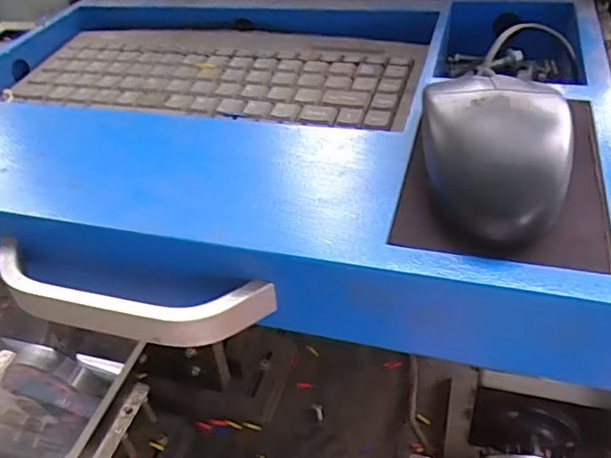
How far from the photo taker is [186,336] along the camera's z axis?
221 mm

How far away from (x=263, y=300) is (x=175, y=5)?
0.339 meters

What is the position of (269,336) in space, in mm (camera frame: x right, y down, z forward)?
(-40, 117, 603)

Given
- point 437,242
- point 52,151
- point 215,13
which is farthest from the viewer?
point 215,13

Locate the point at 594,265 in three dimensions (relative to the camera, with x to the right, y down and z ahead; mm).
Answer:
(104, 13, 202)

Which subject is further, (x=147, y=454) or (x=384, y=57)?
(x=147, y=454)

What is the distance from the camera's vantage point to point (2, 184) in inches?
10.77

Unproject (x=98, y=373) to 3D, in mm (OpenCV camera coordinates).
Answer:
(-206, 144, 545)

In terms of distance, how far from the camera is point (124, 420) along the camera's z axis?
19.97 inches

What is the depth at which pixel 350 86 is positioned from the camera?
14.23 inches

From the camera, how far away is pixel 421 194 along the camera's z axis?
237 mm

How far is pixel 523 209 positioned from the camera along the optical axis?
21.1 centimetres

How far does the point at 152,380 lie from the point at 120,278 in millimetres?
340

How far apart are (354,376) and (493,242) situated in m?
0.417

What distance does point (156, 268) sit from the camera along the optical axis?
295 mm

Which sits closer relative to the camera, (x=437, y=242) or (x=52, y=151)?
(x=437, y=242)

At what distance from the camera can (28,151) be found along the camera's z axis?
0.295 metres

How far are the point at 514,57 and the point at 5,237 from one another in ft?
1.155

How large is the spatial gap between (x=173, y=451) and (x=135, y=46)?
37.8cm

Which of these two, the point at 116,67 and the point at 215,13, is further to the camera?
the point at 215,13

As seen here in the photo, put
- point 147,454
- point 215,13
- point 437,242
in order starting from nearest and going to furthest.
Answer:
point 437,242
point 215,13
point 147,454

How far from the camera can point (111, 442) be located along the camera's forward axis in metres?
0.490

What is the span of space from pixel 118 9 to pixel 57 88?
0.121 meters
